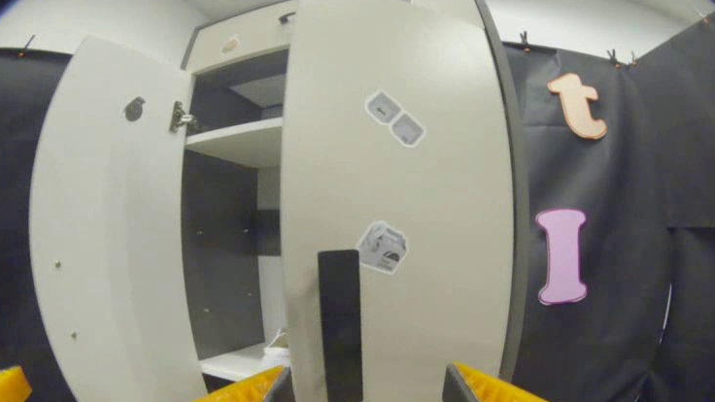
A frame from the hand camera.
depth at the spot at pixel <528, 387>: 714 millimetres
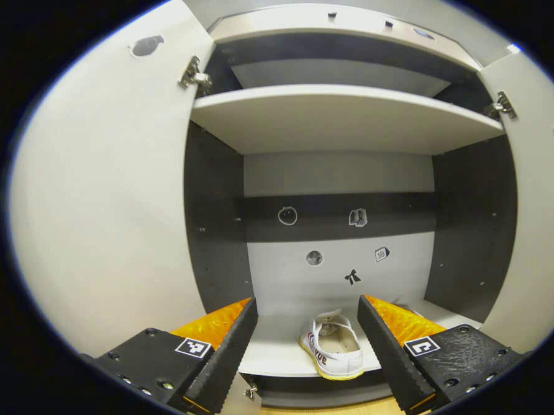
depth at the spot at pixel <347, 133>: 299 millimetres
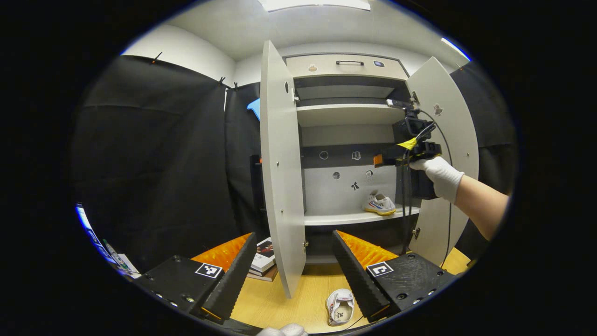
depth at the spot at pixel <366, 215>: 446 millimetres
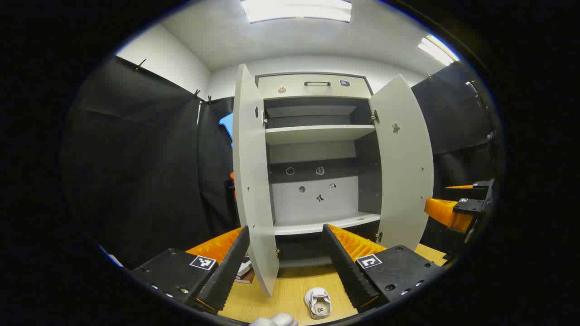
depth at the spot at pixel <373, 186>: 580 millimetres
